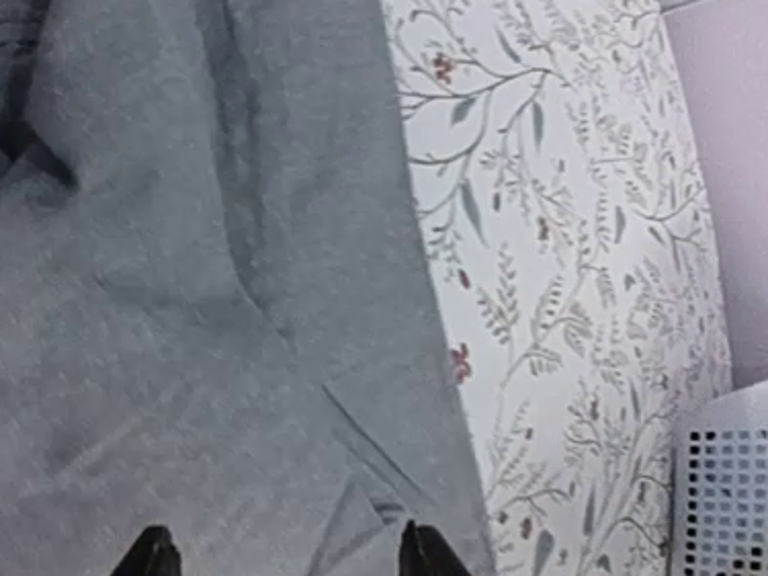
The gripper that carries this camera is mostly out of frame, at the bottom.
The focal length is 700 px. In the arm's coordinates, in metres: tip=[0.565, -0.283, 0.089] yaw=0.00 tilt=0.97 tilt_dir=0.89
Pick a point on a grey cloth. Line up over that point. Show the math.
Grey cloth: at (33, 263)
Spot straight below the gripper: (84, 490)
Gap right in the image ≈ -0.015 m
Gap up in the image ≈ 0.050 m
Image right, in the arm's axes = (cos(yaw), sin(yaw)) = (cos(0.00), sin(0.00)) = (1.000, 0.000)
Image up, in the arm's axes = (-sin(yaw), cos(yaw)) = (0.000, 1.000)
Move = gap right · image right + gap up · image up = -0.015 · (1.000, 0.000) + 0.050 · (0.000, 1.000) = (-0.015, 0.050) m
Goal = tip + move = (0.565, -0.283) + (-0.015, 0.050) = (0.550, -0.233) m
Length of the move = √((-0.015)² + 0.050²) = 0.052 m
Lined up before moving (within 0.02 m)? 0.052 ≥ 0.02, so no
